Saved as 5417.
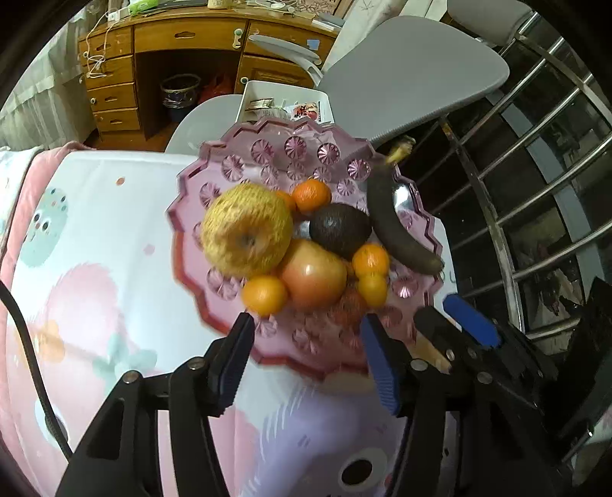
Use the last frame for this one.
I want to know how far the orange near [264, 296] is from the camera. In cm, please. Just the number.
16.8
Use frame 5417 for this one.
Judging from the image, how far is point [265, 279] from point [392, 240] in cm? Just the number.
14.4
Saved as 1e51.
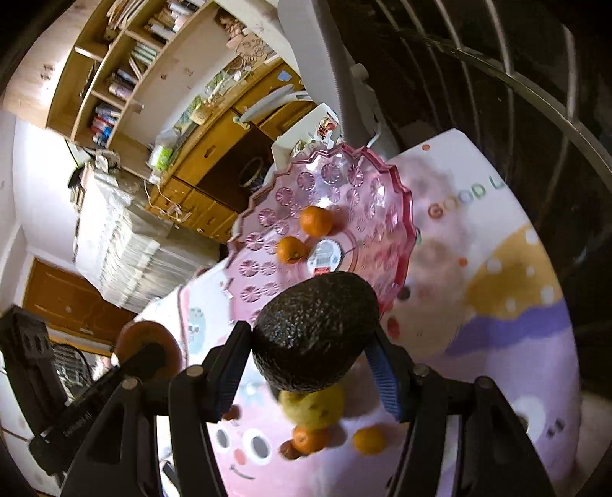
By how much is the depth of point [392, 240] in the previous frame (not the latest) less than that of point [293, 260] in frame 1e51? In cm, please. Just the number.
8.7
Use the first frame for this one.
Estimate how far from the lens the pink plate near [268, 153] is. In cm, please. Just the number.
24.9
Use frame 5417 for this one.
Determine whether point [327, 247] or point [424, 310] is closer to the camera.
point [424, 310]
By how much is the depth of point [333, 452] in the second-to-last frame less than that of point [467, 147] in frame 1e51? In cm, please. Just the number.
4.3
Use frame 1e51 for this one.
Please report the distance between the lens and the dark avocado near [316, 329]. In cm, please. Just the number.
9.7
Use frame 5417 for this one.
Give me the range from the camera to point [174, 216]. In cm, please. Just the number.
16.0
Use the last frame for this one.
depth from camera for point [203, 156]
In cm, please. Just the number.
98.9
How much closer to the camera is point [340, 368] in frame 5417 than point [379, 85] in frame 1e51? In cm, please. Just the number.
35.3
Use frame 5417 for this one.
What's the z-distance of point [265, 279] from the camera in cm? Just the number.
17.1
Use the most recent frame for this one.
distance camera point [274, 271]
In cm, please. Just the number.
34.8
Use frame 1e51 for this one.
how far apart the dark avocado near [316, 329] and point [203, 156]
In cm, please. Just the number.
117.0
